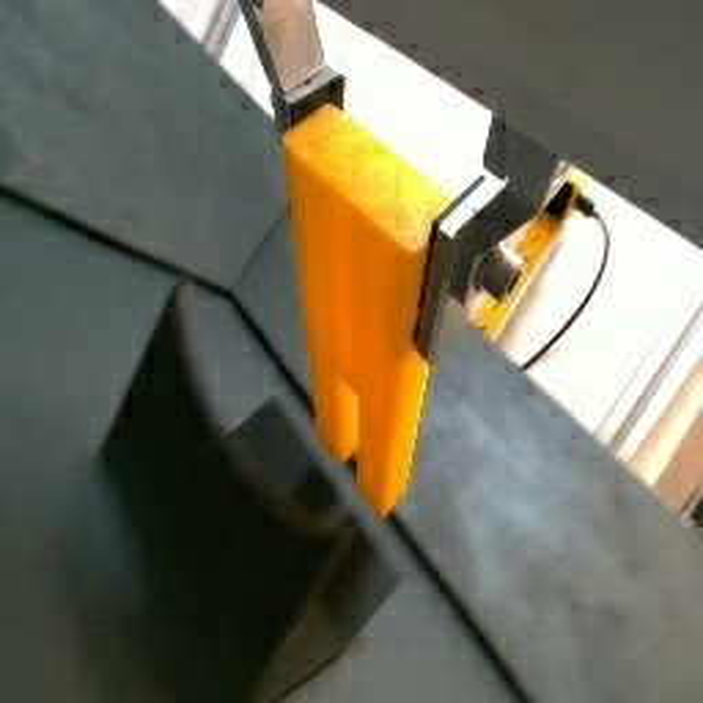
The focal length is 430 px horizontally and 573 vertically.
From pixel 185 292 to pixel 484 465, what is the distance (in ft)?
0.976

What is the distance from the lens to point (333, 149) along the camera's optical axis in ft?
0.423

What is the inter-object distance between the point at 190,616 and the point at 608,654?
308 mm

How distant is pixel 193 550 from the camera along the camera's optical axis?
17.0 cm

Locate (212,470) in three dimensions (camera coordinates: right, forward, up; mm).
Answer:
(-51, 169, -34)

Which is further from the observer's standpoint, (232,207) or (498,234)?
(232,207)

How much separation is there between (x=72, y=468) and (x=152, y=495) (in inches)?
1.49

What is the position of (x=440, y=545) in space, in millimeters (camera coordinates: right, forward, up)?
(80, 352, -118)

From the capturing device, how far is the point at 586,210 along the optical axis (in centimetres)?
48.8

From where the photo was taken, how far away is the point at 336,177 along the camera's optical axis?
0.406ft

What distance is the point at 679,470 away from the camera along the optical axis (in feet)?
9.337

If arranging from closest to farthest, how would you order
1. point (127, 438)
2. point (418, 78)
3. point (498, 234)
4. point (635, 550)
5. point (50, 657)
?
point (498, 234), point (50, 657), point (127, 438), point (635, 550), point (418, 78)

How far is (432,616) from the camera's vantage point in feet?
1.000

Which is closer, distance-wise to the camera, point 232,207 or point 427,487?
point 427,487

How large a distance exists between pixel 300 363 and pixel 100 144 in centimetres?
23.5

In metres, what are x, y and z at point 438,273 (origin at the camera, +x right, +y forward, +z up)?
(0.024, 0.111, 0.016)

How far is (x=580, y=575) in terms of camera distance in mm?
344

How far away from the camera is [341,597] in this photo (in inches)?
8.87

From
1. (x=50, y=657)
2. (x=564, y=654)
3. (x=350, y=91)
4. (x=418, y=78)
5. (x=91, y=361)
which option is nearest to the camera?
(x=50, y=657)

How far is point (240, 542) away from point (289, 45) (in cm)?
12.7

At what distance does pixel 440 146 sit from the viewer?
65.5cm

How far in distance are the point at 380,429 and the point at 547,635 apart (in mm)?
240

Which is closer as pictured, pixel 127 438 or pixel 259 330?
pixel 127 438
